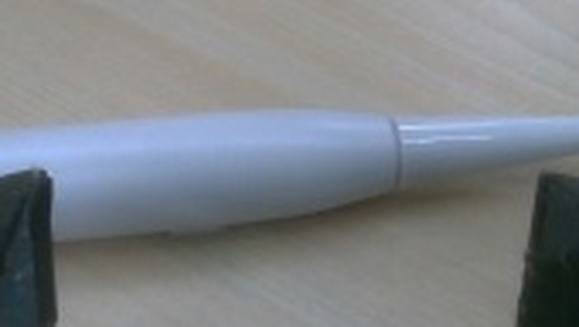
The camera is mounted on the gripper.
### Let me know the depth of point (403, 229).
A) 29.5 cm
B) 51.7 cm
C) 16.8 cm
C) 16.8 cm

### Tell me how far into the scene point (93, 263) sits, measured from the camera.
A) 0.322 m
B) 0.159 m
B) 0.159 m

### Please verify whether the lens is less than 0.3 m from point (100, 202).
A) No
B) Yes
B) Yes

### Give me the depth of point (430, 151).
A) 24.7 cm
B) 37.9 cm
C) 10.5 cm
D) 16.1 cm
D) 16.1 cm

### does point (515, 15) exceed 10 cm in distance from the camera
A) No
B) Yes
B) Yes

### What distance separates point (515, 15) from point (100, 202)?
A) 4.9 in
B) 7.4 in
A) 4.9 in

